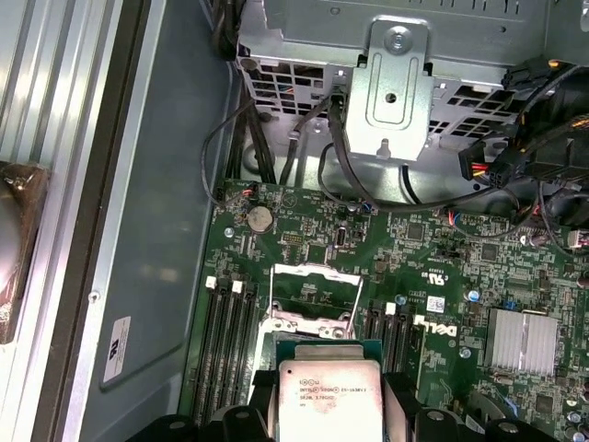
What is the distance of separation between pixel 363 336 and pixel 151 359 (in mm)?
152

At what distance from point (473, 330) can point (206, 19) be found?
0.290 m

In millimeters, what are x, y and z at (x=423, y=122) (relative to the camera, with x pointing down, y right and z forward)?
(-60, 76, 212)

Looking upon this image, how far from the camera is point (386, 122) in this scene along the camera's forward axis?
0.698ft

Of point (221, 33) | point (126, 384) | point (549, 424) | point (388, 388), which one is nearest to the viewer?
point (388, 388)

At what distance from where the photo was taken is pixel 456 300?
0.279 meters

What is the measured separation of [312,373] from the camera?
14.3cm

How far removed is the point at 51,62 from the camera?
1.134ft

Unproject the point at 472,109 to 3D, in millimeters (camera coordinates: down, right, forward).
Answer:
(-80, 122, 248)

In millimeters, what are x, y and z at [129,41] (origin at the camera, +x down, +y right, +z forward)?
(-79, -71, 154)

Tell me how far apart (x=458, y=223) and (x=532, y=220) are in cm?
5.4

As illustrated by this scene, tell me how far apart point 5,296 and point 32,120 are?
16.4 cm

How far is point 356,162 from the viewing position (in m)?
0.310

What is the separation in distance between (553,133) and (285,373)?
0.197 meters

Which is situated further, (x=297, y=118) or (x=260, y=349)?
(x=297, y=118)

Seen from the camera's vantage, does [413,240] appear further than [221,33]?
Yes

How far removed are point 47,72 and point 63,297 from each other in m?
0.304

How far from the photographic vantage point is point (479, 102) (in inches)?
9.37

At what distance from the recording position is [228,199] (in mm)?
297

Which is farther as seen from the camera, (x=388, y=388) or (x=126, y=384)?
(x=126, y=384)

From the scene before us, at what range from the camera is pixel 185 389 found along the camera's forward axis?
28.3 cm

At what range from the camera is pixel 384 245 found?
28.7cm

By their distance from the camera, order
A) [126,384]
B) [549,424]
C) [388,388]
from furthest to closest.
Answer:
[549,424] → [126,384] → [388,388]
